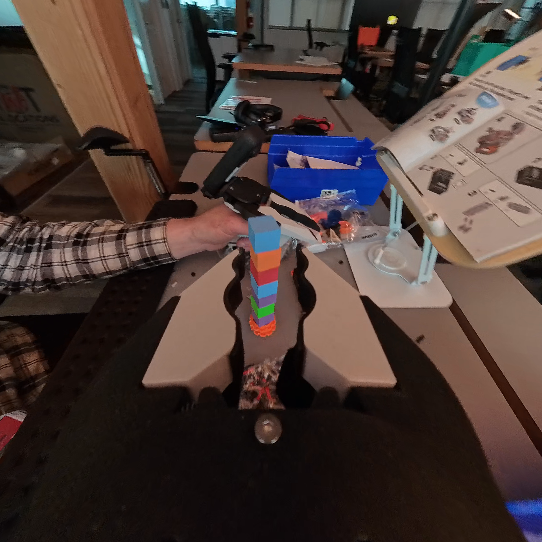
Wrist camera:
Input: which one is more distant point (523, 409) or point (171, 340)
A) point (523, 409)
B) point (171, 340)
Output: A) point (523, 409)
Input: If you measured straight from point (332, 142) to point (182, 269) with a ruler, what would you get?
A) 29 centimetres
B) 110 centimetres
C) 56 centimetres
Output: C) 56 centimetres
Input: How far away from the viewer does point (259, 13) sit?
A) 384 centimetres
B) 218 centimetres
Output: A) 384 centimetres
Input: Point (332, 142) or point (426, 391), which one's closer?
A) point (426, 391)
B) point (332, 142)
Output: A) point (426, 391)
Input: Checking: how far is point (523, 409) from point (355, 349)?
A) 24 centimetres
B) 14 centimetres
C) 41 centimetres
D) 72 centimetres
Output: C) 41 centimetres
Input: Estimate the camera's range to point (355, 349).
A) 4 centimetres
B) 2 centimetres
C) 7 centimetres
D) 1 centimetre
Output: C) 7 centimetres
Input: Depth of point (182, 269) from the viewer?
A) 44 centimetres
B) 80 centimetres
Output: A) 44 centimetres
